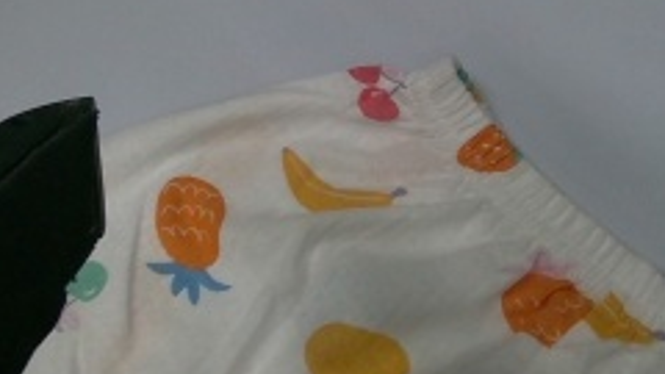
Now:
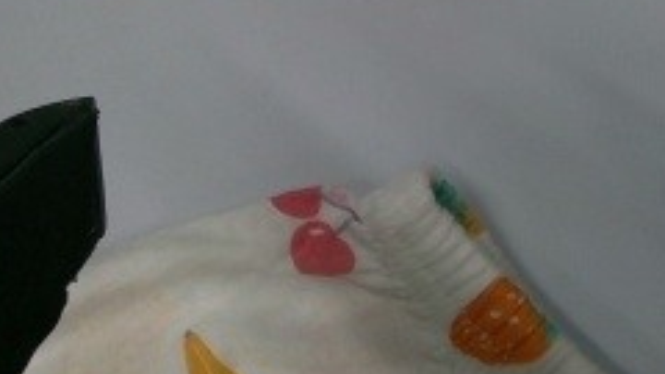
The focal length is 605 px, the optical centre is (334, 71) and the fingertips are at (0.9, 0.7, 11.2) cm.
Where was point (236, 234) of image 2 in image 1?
[323, 89]
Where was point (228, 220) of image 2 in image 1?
[317, 81]
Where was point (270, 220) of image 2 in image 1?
[346, 82]
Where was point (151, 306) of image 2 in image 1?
[258, 134]
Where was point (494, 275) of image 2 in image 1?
[487, 122]
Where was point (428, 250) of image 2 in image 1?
[447, 105]
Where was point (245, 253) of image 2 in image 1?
[328, 101]
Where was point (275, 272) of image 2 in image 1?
[346, 115]
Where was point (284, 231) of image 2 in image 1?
[355, 90]
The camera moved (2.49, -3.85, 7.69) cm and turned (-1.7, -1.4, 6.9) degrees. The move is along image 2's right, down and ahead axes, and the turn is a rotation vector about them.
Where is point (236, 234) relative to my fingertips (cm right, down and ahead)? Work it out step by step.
Match in image 1: (323, 89)
Lens distortion: small
With the camera's turn undone = (323, 89) rotated by (1.7, 1.4, -6.9) degrees = (339, 71)
Shift in y = 71 − 234 = -163 px
Pixels from centre = 71 − 71 = 0 px
Depth = (focal length × move down − pixels from centre × move ahead) ÷ shift = (605 × (-3.85) − 0 × 7.69) ÷ (-163) = (-2329.25 − 0) ÷ (-163) = -2329.25 ÷ (-163) = 14.3 cm
Right of the camera = (x − centre x) × depth ÷ focal length = (236 − 334) × 14.3 ÷ 605 = -2.3 cm
Down from the camera = (y − centre y) × depth ÷ focal length = (234 − 71) × 14.3 ÷ 605 = 3.9 cm
From the fingertips = (right, down, depth) − fingertips = (-2.3, 3.9, 14.3) − (0.9, 0.7, 11.2) = (-3.2, 3.2, 3.1) cm
Between the fingers? no
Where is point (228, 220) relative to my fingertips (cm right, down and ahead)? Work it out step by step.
Match in image 1: (317, 81)
Lens distortion: small
With the camera's turn undone = (317, 81) rotated by (1.7, 1.4, -6.9) degrees = (332, 64)
Shift in y = 64 − 220 = -156 px
Pixels from centre = 64 − 71 = -7 px
Depth = (focal length × move down − pixels from centre × move ahead) ÷ shift = (605 × (-3.85) − (-7) × 7.69) ÷ (-156) = (-2329.25 − (-53.83)) ÷ (-156) = -2275.42 ÷ (-156) = 14.6 cm
Right of the camera = (x − centre x) × depth ÷ focal length = (228 − 334) × 14.6 ÷ 605 = -2.6 cm
Down from the camera = (y − centre y) × depth ÷ focal length = (220 − 71) × 14.6 ÷ 605 = 3.6 cm
From the fingertips = (right, down, depth) − fingertips = (-2.6, 3.6, 14.6) − (0.9, 0.7, 11.2) = (-3.5, 2.9, 3.4) cm
Between the fingers? no
